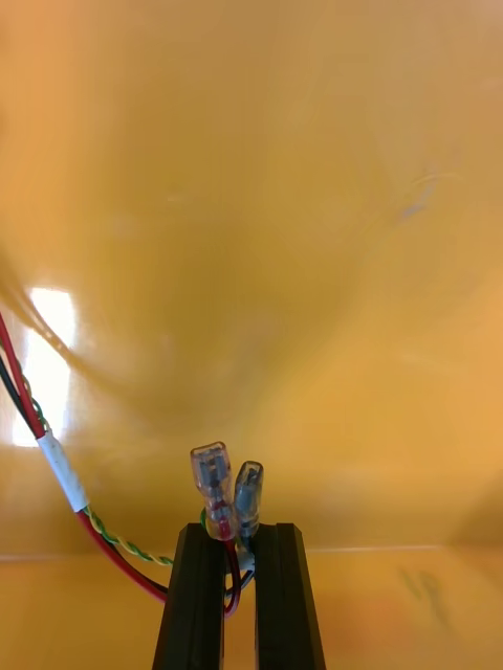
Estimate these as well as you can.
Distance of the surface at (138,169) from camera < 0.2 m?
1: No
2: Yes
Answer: 2
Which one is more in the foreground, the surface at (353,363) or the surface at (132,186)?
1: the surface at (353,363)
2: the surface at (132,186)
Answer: 2
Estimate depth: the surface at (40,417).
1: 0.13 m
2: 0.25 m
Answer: 1
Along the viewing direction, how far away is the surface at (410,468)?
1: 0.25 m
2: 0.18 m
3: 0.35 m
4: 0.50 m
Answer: 2
